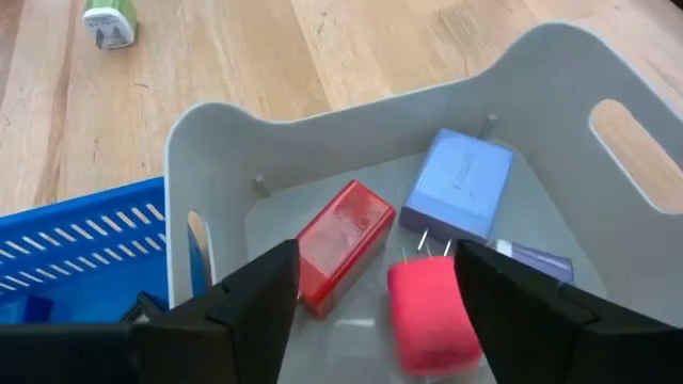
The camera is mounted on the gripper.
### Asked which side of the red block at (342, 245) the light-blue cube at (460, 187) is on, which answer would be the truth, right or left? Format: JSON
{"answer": "right"}

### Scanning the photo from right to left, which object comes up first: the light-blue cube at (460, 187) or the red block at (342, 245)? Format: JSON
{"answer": "the light-blue cube"}

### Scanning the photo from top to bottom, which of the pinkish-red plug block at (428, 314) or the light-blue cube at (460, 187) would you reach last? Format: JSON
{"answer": "the pinkish-red plug block"}

